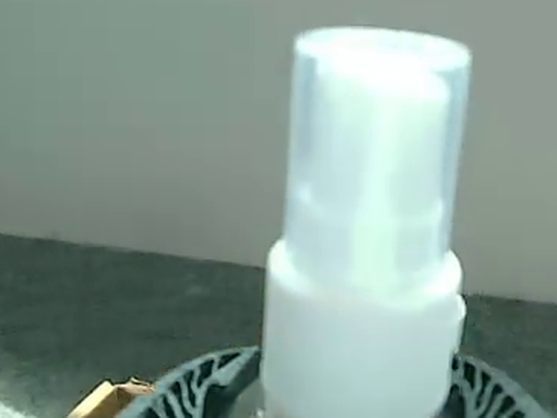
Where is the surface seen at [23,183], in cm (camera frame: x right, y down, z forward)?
(-14.1, -1.4, 41.0)

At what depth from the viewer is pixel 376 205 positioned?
8.4cm

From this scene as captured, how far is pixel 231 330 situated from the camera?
0.357m

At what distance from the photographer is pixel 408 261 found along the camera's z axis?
0.087 m

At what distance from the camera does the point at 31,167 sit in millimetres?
403

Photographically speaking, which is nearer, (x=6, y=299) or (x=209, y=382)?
(x=209, y=382)

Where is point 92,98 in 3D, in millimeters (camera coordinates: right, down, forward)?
(-95, -57, 375)

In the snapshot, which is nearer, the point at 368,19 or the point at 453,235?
the point at 368,19

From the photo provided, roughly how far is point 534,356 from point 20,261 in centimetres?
28.5

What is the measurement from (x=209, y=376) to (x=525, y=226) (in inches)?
11.41

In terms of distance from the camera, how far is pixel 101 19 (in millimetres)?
352

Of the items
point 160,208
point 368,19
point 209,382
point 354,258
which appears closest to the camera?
point 354,258

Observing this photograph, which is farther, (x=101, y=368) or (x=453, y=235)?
(x=453, y=235)

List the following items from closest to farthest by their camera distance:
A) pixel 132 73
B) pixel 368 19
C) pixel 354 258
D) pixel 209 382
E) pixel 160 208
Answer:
pixel 354 258 < pixel 209 382 < pixel 368 19 < pixel 132 73 < pixel 160 208

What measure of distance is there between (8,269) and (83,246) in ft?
0.135

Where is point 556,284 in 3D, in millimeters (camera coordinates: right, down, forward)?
(158, 43, 375)

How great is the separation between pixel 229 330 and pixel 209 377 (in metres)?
0.250

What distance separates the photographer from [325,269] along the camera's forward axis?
8.9 cm

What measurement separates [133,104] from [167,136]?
0.075ft

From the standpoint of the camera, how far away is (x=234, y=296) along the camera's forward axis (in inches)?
15.04

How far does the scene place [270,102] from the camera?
355mm

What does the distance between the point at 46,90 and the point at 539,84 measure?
0.251 metres

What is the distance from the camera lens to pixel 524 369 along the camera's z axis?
334 millimetres
